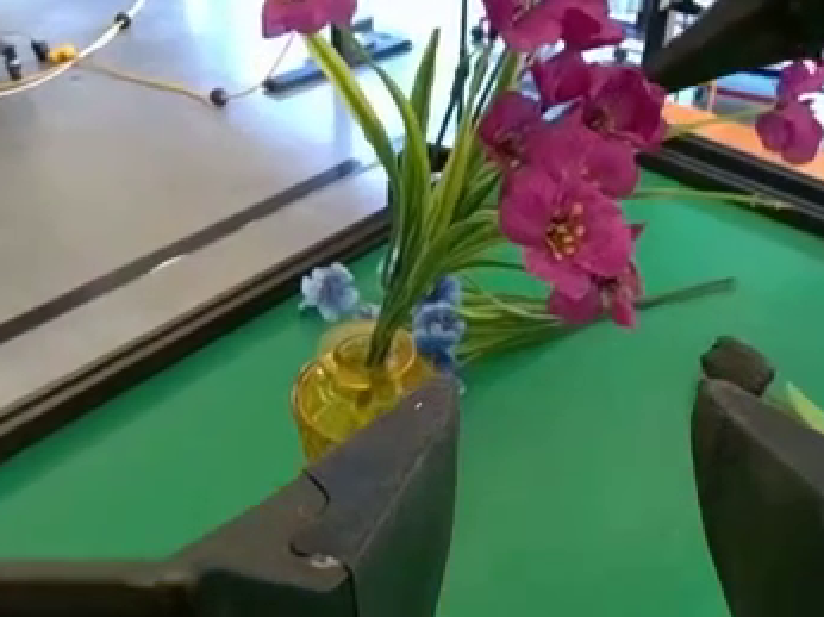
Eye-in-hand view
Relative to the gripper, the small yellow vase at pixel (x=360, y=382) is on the left.
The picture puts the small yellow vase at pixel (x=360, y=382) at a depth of 14 inches.
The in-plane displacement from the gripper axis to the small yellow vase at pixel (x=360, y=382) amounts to 3 inches left and 4 inches down.
